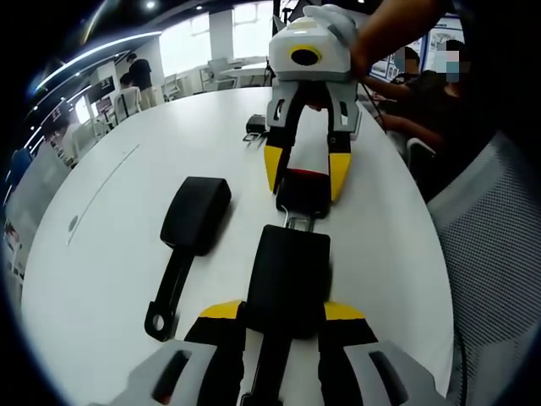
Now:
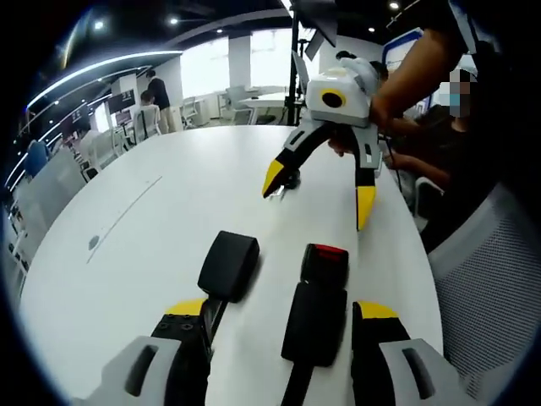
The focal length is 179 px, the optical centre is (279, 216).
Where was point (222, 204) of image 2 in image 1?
[196, 158]
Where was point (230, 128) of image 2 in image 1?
[211, 94]
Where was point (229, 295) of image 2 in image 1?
[193, 245]
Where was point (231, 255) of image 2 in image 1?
[196, 200]
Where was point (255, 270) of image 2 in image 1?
[226, 217]
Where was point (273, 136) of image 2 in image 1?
[255, 98]
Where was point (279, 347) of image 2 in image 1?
hidden
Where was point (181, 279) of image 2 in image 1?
[148, 237]
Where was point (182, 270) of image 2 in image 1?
[150, 228]
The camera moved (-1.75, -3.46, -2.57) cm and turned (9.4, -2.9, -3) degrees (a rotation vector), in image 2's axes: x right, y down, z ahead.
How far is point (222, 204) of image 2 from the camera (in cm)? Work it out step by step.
Match in image 1: (196, 158)
Lens distortion: too large to triangulate
Depth ≈ 28.9 cm
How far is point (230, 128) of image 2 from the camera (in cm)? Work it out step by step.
Match in image 1: (211, 94)
Lens distortion: too large to triangulate
Depth ≈ 65.2 cm
